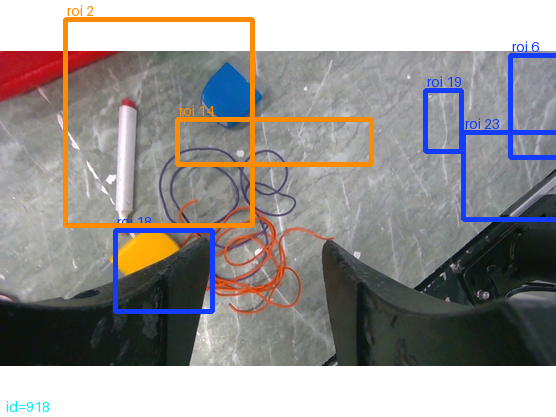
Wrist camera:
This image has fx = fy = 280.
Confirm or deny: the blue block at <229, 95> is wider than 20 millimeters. yes
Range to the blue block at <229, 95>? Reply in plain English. Close to 246 millimeters.
